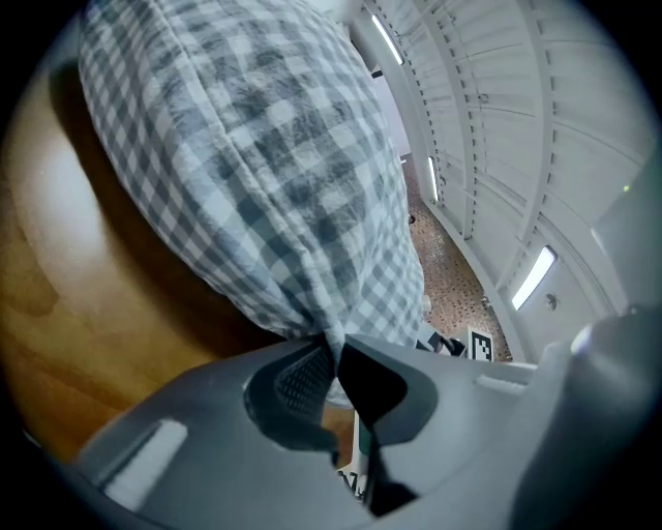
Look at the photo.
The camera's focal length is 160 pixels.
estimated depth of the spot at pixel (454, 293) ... 8.6 feet.
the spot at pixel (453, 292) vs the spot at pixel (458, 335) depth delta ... 1.7 feet.
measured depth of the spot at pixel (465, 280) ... 8.7 feet.
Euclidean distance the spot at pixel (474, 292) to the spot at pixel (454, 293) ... 1.4 feet.
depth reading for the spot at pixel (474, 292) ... 8.0 feet.
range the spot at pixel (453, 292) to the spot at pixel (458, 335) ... 2.9 feet.
